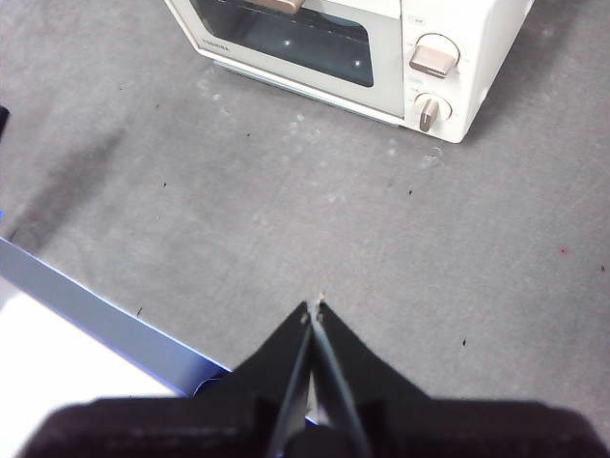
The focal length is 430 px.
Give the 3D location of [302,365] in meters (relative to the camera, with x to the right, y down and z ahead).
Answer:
(-0.001, 0.033, 0.105)

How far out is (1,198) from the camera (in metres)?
0.601

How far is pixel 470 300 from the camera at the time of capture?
0.426 m

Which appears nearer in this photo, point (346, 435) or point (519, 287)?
point (346, 435)

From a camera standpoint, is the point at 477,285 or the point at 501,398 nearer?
the point at 501,398

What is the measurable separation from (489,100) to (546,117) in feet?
0.205

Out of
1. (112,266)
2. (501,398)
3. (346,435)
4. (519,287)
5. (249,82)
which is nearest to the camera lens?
(346,435)

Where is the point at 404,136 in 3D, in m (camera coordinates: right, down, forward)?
(0.116, -0.107, 0.504)

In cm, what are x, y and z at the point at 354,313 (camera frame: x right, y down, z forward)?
(5.1, 8.7, 44.6)

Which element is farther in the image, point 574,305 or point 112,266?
point 112,266

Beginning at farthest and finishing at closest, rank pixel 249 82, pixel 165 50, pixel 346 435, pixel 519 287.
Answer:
pixel 165 50 → pixel 249 82 → pixel 519 287 → pixel 346 435

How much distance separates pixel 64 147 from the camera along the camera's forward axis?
610 millimetres

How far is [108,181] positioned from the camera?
573 millimetres

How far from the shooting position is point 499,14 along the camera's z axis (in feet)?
1.089

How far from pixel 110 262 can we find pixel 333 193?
27.9 cm

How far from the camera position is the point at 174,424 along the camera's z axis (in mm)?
54

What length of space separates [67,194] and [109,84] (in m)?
0.175

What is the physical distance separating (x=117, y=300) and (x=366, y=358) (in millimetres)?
476

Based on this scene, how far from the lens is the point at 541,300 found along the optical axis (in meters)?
0.411

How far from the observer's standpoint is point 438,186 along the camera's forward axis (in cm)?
47.4

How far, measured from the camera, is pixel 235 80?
588 millimetres

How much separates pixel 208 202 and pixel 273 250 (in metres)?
0.107

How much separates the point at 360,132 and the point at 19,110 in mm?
512
